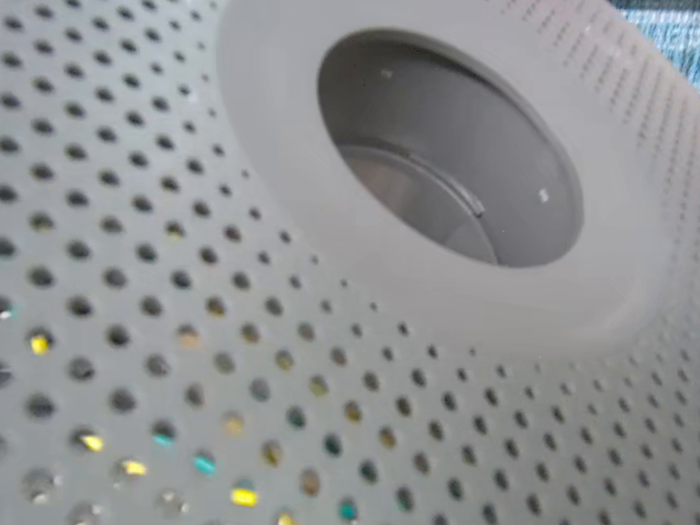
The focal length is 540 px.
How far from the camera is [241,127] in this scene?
91 mm

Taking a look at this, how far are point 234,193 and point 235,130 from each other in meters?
0.012

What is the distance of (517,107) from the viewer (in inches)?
5.69

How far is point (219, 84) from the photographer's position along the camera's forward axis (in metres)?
0.096

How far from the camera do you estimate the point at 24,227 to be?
6.8 cm

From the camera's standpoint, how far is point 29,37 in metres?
0.087

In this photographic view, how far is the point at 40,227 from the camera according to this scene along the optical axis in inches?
2.81

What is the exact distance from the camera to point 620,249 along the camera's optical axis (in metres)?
0.122

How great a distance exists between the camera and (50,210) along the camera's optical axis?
0.234 ft

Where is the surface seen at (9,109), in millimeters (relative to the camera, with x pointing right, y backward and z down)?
(-46, -79, -19)

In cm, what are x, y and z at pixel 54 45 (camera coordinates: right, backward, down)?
(-4.4, -8.8, -3.0)

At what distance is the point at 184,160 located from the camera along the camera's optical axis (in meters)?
0.082

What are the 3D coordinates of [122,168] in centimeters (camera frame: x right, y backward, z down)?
(-3.1, -7.9, -1.2)
